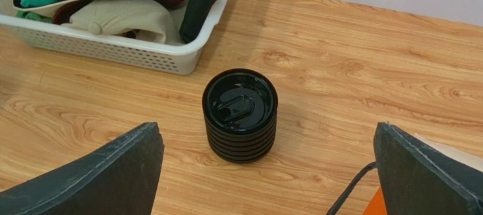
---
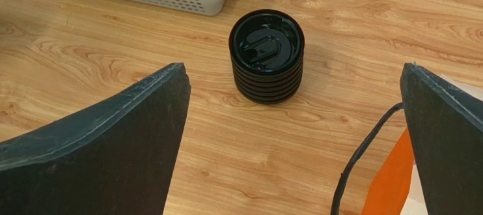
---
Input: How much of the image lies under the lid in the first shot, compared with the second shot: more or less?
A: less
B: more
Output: A
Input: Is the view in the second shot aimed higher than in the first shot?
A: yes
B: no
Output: B
